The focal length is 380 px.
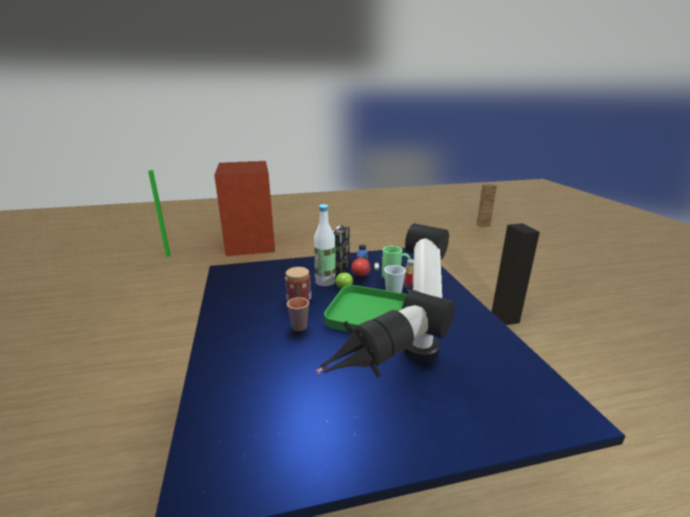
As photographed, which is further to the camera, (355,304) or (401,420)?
(355,304)

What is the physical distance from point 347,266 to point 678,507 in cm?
155.0

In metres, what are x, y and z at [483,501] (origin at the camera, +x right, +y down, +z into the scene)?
(0.530, 0.933, 1.461)

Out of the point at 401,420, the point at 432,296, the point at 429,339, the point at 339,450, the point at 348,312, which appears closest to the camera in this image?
the point at 432,296

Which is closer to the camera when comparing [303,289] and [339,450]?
[339,450]

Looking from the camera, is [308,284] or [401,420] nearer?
[401,420]

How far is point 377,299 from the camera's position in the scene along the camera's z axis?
134.2cm

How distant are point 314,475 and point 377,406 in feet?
0.724

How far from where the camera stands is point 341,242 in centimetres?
149.1

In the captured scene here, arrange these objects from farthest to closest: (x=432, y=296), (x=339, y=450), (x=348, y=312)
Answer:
(x=348, y=312)
(x=339, y=450)
(x=432, y=296)

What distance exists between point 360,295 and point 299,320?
29.4 cm

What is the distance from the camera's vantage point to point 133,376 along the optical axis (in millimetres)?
2094

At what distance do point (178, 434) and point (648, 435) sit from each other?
6.594 feet

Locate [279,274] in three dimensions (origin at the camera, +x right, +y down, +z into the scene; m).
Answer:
(-0.261, 0.064, 1.529)

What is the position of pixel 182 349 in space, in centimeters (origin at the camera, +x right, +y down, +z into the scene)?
(-98.6, 55.2, 231.4)

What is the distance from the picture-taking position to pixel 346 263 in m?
1.575

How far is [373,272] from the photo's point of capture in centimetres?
154.2

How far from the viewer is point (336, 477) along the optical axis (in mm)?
733

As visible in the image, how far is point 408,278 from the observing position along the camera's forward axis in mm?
1404

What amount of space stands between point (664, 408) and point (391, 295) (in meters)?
1.635

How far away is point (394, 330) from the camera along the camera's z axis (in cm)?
66.4

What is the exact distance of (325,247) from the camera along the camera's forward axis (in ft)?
4.511

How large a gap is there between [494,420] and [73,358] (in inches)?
93.58
